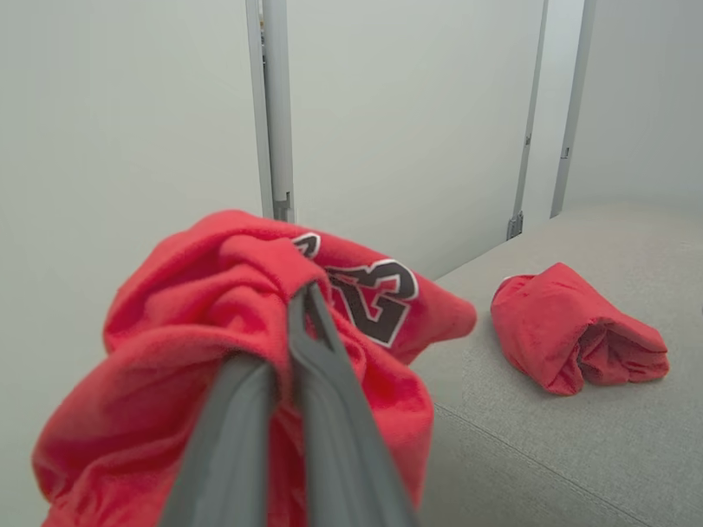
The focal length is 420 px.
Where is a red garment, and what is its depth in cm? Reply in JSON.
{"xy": [570, 341], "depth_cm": 43.3}
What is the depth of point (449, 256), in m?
1.296
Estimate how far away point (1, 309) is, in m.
0.523
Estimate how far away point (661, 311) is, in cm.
58.5
